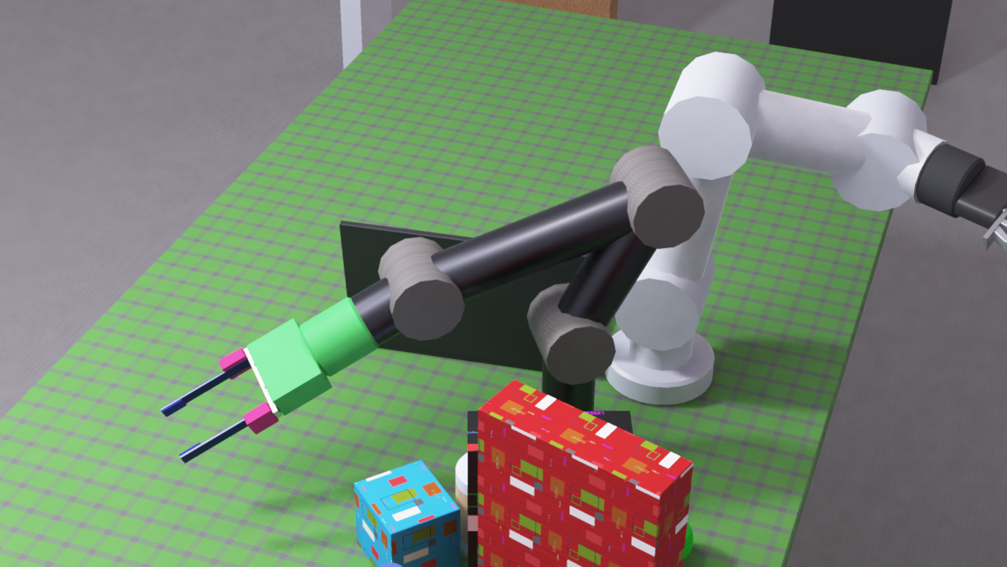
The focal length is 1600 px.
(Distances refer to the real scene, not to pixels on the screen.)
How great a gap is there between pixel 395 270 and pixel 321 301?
43.7 centimetres

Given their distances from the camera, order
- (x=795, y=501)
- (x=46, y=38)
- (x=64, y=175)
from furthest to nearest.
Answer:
1. (x=46, y=38)
2. (x=64, y=175)
3. (x=795, y=501)

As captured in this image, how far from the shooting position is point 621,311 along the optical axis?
6.250 ft

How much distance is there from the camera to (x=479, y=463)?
1481 millimetres

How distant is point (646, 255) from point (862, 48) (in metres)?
3.005

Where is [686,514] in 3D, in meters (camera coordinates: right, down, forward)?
(0.162, 0.205, 1.421)

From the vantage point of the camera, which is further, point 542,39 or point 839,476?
point 839,476

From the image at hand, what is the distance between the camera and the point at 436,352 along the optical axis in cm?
202.9

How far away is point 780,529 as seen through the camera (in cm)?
177.8

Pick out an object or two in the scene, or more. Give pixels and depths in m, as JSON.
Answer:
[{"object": "box", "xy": [407, 519], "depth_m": 1.658}]

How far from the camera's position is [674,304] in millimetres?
1878

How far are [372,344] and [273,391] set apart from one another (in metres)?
0.115

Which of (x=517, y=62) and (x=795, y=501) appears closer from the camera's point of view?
(x=795, y=501)

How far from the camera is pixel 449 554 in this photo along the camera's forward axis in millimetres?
1700

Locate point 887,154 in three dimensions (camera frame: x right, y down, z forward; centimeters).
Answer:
(43.9, -14.8, 183.1)

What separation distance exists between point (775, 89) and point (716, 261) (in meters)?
0.540

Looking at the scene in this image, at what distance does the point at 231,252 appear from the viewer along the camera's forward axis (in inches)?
87.73

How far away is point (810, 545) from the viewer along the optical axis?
2966 millimetres
